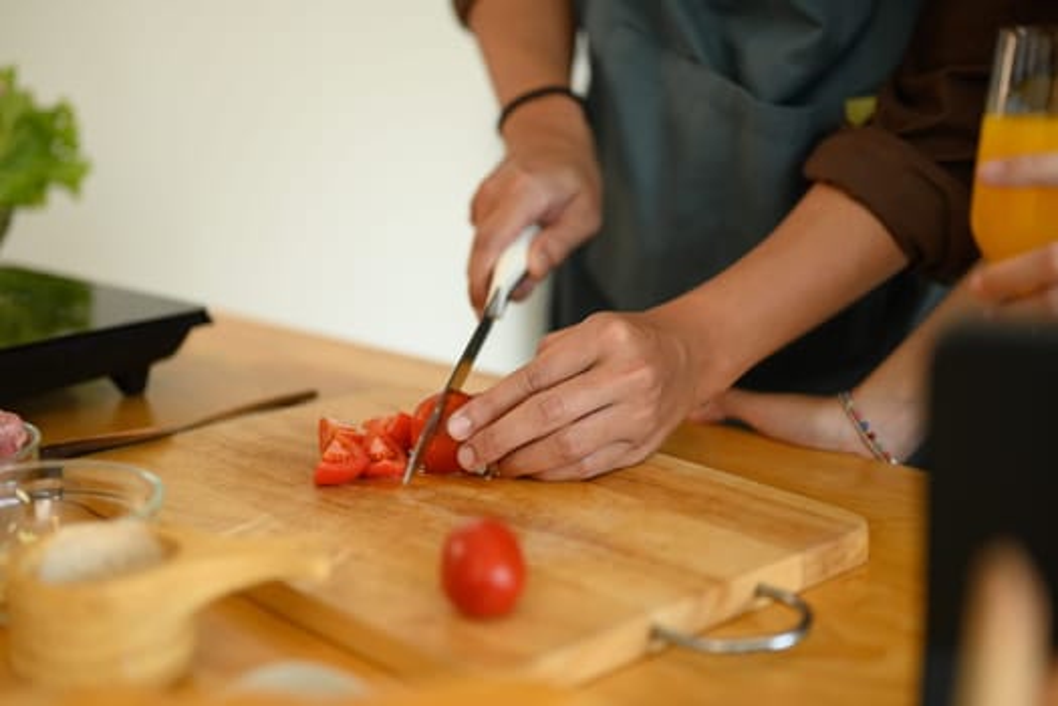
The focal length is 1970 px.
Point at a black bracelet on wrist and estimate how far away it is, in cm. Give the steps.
Pixel: (533, 97)
Opposite edges: (496, 122), (571, 89)
Apparent span = √((571 - 496)² + (122 - 89)²) = 82 px
Physical span ≈ 6.5 cm
Distance from the camera = focal length · physical span / apparent span = 1970 · 6.5 / 82 = 156.2 cm
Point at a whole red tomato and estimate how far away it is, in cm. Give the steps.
Pixel: (482, 567)
Opposite edges: (478, 519), (488, 616)
Apparent span = √((488 - 478)² + (616 - 519)²) = 98 px
Physical span ≈ 4.9 cm
Distance from the camera = focal length · physical span / apparent span = 1970 · 4.9 / 98 = 98.5 cm
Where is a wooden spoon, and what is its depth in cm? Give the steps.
Pixel: (166, 430)
Opposite edges: (41, 456), (315, 394)
Apparent span = √((315 - 41)² + (456 - 394)²) = 281 px
Physical span ≈ 18.0 cm
Distance from the camera = focal length · physical span / apparent span = 1970 · 18.0 / 281 = 126.2 cm
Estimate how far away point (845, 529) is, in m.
1.121
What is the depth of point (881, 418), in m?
1.349
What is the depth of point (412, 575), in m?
1.058
